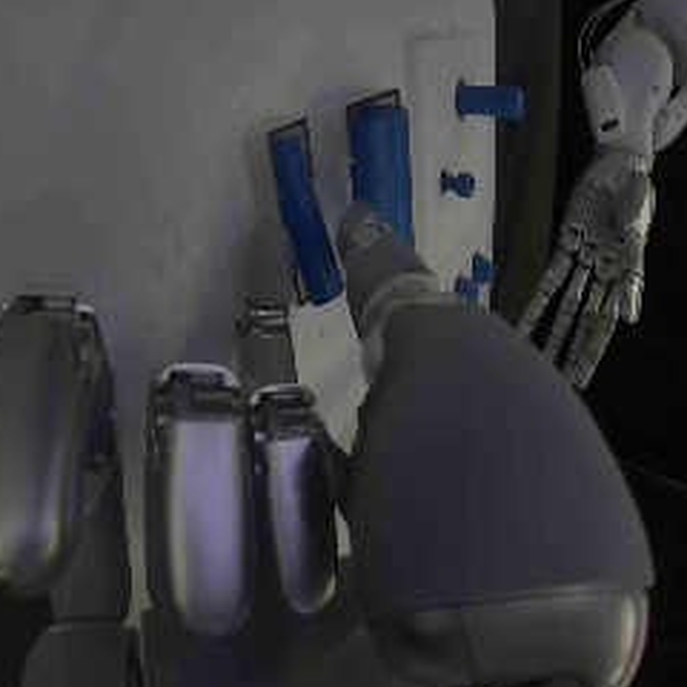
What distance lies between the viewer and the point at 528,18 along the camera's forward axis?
35.0cm

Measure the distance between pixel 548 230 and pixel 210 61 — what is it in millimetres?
594

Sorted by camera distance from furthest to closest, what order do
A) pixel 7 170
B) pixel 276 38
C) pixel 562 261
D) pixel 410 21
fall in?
pixel 562 261, pixel 410 21, pixel 276 38, pixel 7 170

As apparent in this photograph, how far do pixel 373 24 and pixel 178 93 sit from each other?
0.111m

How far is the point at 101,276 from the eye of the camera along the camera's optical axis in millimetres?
105

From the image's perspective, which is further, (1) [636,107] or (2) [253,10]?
(1) [636,107]

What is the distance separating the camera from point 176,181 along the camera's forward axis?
117 mm

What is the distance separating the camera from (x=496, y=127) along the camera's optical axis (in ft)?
1.051

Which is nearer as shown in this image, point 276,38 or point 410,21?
point 276,38

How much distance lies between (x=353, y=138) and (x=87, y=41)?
0.101m

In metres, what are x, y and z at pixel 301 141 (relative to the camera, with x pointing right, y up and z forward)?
(-0.015, 0.061, 0.138)

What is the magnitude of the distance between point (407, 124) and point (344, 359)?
0.102 metres

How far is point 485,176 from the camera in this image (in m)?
0.304

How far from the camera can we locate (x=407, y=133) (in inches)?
6.12

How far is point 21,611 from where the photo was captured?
0.093 metres

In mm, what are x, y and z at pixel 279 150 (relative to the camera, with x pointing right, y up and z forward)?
(-23, 55, 129)

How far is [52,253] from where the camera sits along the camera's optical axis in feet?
0.298

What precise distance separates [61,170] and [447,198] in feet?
0.758

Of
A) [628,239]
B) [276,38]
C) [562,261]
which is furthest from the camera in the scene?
[562,261]

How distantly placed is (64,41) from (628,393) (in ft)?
3.760

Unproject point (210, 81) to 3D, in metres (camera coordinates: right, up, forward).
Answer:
(-0.045, 0.072, 0.117)

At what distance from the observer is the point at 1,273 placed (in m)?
0.080

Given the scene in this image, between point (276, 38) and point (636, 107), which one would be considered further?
point (636, 107)
